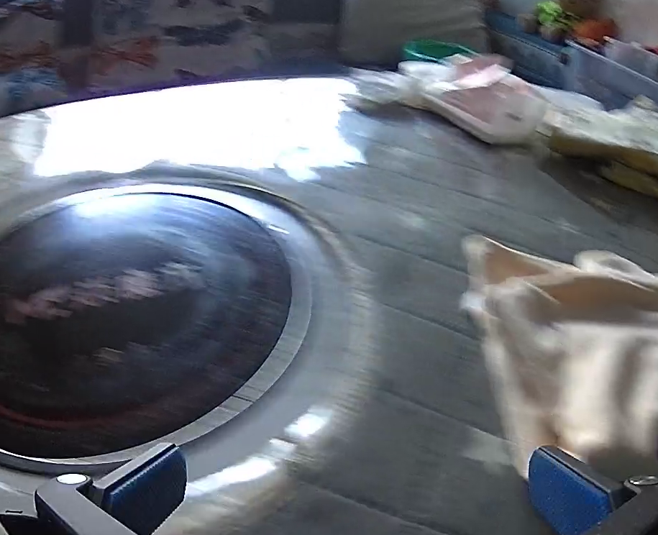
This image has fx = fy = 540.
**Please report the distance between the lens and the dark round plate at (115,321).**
about 27cm

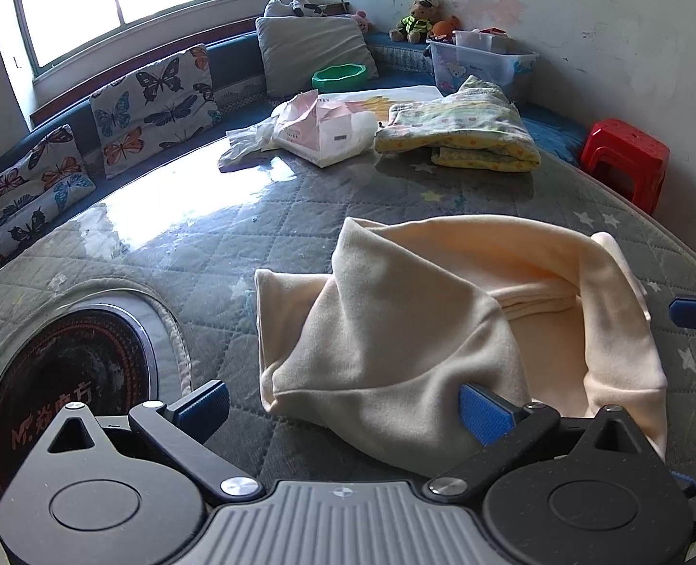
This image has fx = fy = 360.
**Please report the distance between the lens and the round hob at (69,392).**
about 21cm

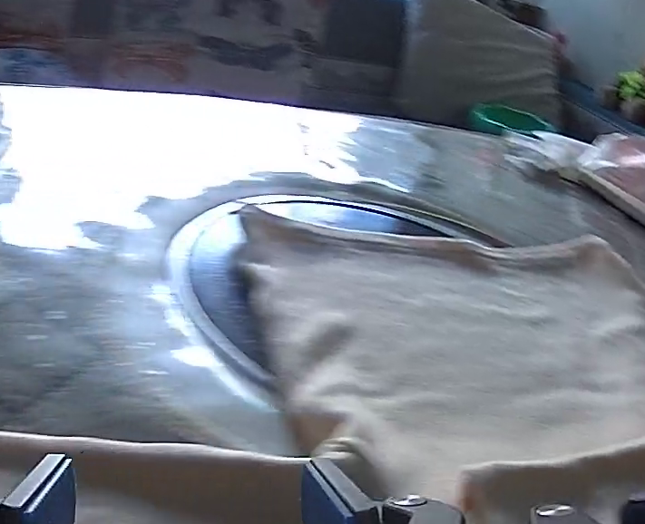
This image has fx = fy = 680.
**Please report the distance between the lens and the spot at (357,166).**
about 55cm

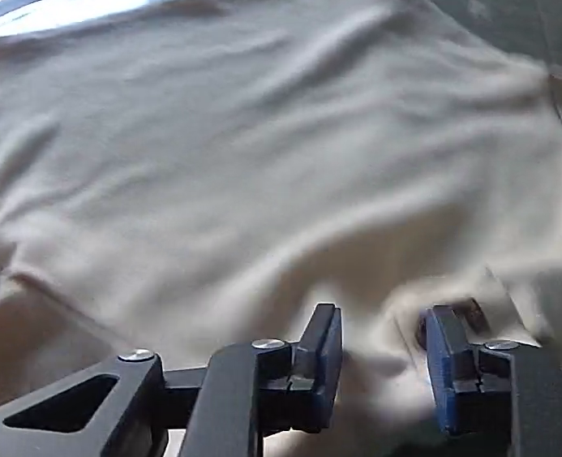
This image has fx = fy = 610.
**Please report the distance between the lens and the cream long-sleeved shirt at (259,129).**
about 27cm

